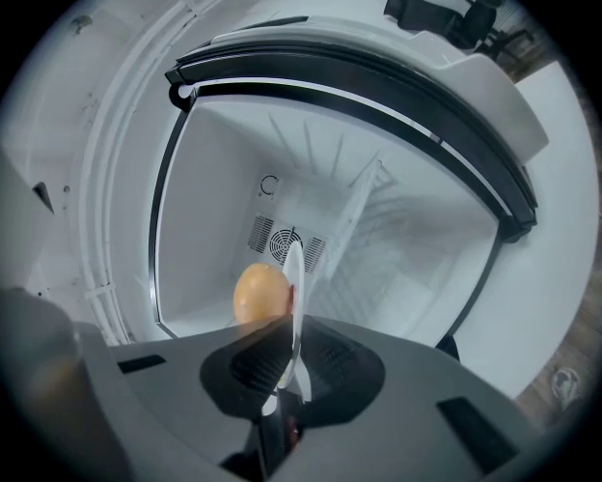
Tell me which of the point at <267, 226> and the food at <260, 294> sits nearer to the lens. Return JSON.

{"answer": "food at <260, 294>"}

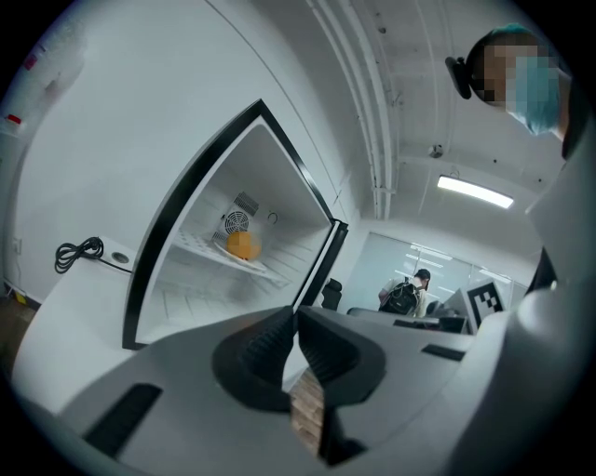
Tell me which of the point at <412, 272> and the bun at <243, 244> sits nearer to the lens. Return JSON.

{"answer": "bun at <243, 244>"}

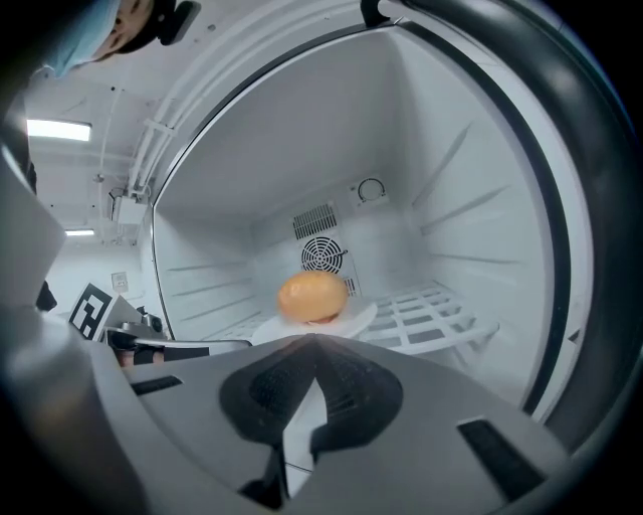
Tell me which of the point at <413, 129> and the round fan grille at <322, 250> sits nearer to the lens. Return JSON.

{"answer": "point at <413, 129>"}

